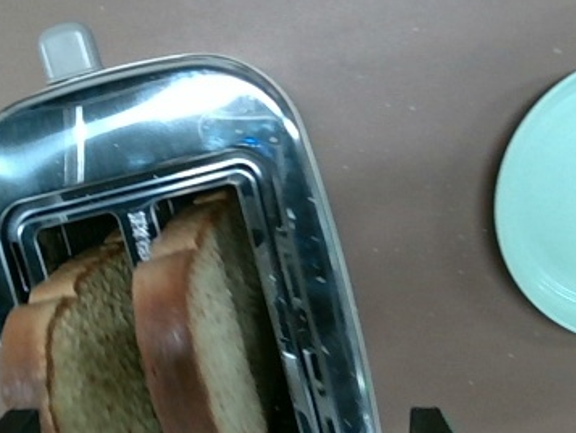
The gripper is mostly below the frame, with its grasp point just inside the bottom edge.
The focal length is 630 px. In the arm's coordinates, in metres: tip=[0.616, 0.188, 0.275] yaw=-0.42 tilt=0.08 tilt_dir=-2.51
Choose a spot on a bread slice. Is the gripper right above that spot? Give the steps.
Bread slice: at (205, 340)
Going straight down, the gripper lands at: (255, 277)
Offset right in the image ≈ -0.015 m
Offset up in the image ≈ -0.006 m
Image right, in the arm's axes = (cos(yaw), sin(yaw)) = (cos(-0.42), sin(-0.42)) = (0.913, -0.408)
Image up, in the arm's axes = (-sin(yaw), cos(yaw)) = (0.408, 0.913)
Move = offset right × image right + offset up × image up = -0.015 × (0.913, -0.408) + (-0.006) × (0.408, 0.913) = (-0.016, 0.001) m
New position = tip + move = (0.616, 0.188) + (-0.016, 0.001) = (0.600, 0.189) m
Distance to move = √((-0.016)² + 0.001²) = 0.016 m
Lined up (within 0.02 m)? 0.016 < 0.02, so yes
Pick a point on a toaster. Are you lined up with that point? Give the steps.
Toaster: at (97, 157)
Going straight down, the gripper lands at: (255, 277)
Offset right in the image ≈ -0.061 m
Offset up in the image ≈ 0.059 m
Image right, in the arm's axes = (cos(yaw), sin(yaw)) = (cos(-0.42), sin(-0.42)) = (0.913, -0.408)
Image up, in the arm's axes = (-sin(yaw), cos(yaw)) = (0.408, 0.913)
Move = offset right × image right + offset up × image up = -0.061 × (0.913, -0.408) + 0.059 × (0.408, 0.913) = (-0.032, 0.079) m
New position = tip + move = (0.616, 0.188) + (-0.032, 0.079) = (0.584, 0.267) m
Distance to move = √((-0.032)² + 0.079²) = 0.085 m
Lined up (within 0.02 m)? 0.085 ≥ 0.02, so no
